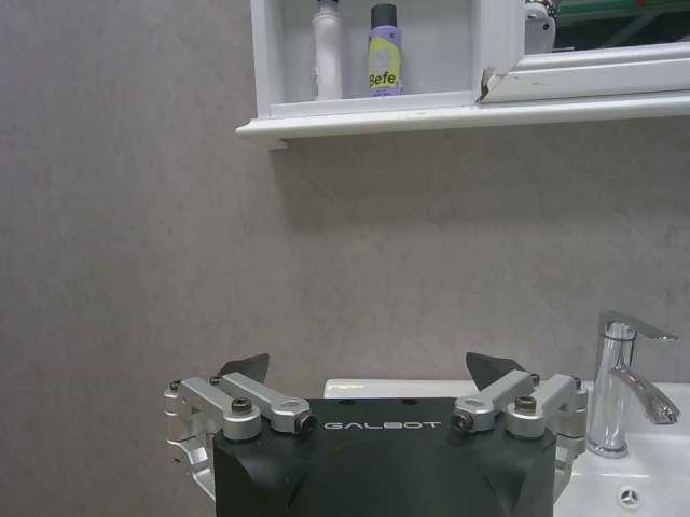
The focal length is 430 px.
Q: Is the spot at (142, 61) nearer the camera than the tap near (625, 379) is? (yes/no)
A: no
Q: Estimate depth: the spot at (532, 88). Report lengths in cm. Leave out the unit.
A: 48.3
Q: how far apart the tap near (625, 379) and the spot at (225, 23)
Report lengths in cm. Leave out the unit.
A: 73.5
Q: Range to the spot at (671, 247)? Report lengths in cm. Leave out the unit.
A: 59.1
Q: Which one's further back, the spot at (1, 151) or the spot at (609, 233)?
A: spot at (1, 151)
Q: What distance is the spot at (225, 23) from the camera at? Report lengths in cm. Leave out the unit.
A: 63.4
